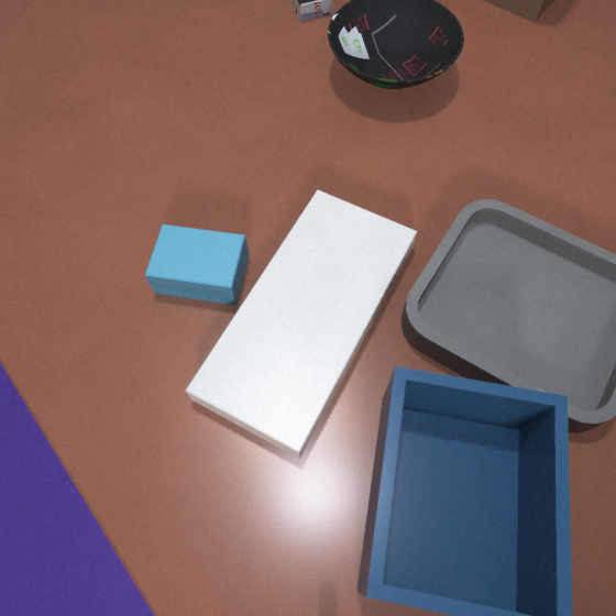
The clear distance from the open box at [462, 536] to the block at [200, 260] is 11 cm.
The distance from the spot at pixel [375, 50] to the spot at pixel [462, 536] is 37 cm.
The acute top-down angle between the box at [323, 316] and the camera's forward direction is 30 deg.
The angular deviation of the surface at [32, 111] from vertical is 90 deg.
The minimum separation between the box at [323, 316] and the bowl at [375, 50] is 10 cm.
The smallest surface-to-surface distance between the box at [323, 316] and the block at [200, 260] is 1 cm.
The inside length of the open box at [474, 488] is 9 cm.
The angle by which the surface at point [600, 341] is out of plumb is 90 deg.
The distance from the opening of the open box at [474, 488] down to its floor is 5 cm.
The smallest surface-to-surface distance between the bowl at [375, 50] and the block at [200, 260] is 15 cm.
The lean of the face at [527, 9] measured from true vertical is 0 deg.
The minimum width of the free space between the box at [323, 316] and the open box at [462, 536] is 3 cm.
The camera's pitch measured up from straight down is 26 deg.
